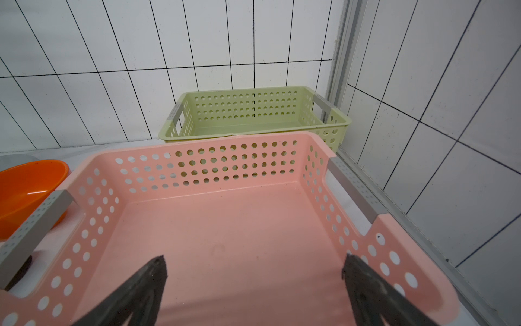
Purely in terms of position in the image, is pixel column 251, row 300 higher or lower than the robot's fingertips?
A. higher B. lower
B. lower
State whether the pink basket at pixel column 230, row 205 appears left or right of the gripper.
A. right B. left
B. left
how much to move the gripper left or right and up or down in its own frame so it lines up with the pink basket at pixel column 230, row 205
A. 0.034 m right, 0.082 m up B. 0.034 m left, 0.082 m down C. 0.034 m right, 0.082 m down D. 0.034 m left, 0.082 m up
B. 0.034 m left, 0.082 m down
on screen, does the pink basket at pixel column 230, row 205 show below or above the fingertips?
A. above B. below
A. above
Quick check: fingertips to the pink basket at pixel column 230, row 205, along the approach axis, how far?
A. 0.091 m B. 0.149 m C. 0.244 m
B. 0.149 m
